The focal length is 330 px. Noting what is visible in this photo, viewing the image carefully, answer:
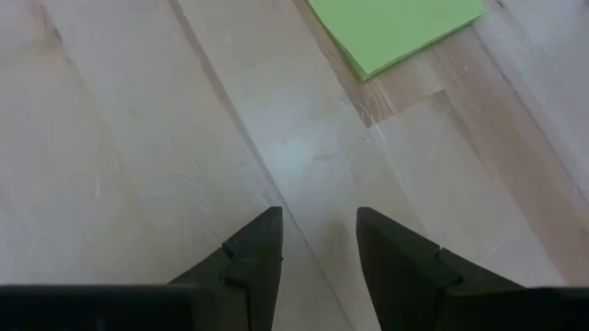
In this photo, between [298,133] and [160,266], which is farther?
[298,133]

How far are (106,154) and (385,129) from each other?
0.10 metres

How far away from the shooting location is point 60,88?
0.11 metres

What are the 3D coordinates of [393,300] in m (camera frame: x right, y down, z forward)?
(0.024, 0.032, 0.078)

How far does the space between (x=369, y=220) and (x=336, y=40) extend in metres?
0.08

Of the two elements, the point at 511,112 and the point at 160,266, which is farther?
the point at 511,112

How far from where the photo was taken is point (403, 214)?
126 mm

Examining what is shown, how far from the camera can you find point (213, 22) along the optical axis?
0.419 feet

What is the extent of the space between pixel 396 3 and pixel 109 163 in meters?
0.13

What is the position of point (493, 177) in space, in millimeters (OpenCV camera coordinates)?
(85, 5, 138)

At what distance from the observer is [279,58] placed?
0.426 feet

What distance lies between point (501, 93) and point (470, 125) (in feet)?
0.09

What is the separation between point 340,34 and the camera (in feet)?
0.44

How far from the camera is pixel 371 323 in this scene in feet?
0.37

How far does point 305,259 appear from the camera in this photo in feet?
0.37

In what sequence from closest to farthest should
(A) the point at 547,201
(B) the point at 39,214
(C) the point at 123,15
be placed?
(B) the point at 39,214 < (C) the point at 123,15 < (A) the point at 547,201

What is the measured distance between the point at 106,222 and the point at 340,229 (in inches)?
3.11

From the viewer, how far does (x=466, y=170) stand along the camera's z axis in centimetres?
13.6

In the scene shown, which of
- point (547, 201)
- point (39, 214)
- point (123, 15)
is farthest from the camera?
point (547, 201)

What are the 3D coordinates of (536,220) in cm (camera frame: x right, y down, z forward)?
(10.2, 2.3, 13.8)

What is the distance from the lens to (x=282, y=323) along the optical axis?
0.352ft

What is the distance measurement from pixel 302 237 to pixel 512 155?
0.10 m

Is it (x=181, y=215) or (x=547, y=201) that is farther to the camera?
(x=547, y=201)
